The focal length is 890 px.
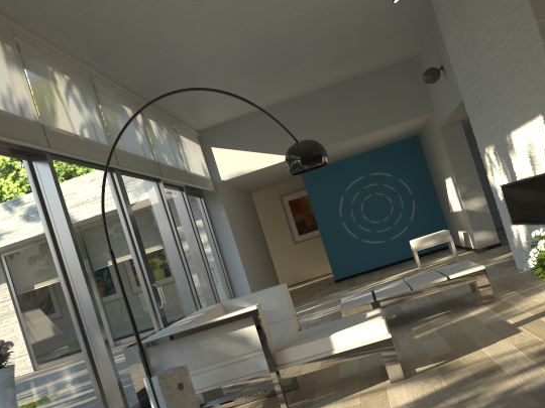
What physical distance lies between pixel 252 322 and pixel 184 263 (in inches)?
187

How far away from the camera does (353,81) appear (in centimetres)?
1369

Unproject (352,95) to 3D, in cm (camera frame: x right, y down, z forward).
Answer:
(119, -163, 1369)

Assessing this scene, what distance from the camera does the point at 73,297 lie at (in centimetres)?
616

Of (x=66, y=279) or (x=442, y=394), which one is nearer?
(x=442, y=394)

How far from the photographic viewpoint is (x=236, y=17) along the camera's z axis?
820cm

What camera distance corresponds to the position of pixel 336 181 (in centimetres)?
1711

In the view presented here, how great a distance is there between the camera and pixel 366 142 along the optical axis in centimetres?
1515

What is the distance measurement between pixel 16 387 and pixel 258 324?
1.41 m

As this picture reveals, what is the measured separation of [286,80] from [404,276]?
3.49m

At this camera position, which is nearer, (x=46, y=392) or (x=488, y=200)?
(x=46, y=392)

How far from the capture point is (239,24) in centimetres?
847

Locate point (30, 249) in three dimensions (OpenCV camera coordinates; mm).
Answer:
(-1563, 292, 5692)

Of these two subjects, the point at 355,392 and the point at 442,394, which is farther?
the point at 355,392

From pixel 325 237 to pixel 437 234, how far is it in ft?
11.3

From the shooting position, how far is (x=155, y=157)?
999 centimetres

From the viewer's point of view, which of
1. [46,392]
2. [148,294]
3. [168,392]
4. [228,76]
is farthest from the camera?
[228,76]

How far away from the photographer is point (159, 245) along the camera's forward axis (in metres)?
9.07

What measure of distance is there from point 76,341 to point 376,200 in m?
11.6

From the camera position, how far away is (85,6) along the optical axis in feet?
21.5

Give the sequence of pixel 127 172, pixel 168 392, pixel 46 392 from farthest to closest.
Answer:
pixel 127 172 > pixel 46 392 > pixel 168 392

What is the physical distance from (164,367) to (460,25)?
186 inches

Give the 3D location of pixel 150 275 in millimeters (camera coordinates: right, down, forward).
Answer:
(-1110, 654, 8093)
